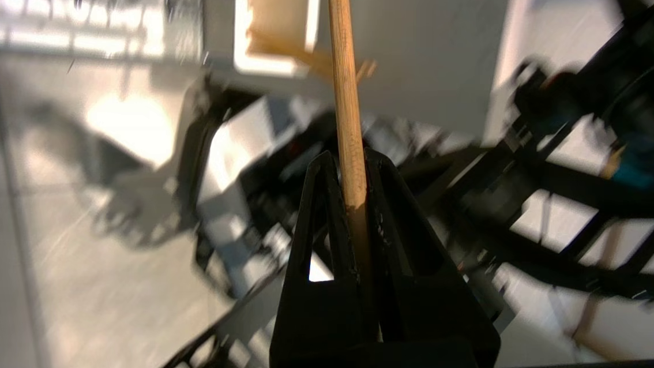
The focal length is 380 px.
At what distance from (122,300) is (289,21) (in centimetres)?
83.8

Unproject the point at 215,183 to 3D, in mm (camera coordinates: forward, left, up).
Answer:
(698, 208, 1)

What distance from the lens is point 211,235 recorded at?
2.379 ft

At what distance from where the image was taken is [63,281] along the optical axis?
2.731 ft

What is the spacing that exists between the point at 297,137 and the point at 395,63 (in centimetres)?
45.9

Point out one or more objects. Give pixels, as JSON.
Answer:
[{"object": "chopstick", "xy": [343, 77]}]

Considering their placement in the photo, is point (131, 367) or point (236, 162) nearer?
point (236, 162)

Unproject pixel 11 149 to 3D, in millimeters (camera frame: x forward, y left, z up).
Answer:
(729, 618, 67)

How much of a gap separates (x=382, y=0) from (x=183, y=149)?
2.334 feet

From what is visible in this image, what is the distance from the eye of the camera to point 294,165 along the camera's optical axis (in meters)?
0.74

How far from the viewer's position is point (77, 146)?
0.79 meters

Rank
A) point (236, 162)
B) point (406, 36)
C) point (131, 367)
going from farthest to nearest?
point (131, 367) > point (236, 162) > point (406, 36)

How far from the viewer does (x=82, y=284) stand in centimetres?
85.3

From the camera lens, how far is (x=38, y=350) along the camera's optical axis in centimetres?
83.6

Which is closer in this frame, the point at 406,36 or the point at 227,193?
the point at 406,36

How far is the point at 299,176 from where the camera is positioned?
0.76 m

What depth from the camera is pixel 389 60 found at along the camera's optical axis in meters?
0.30

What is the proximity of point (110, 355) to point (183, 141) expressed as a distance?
56.6 centimetres
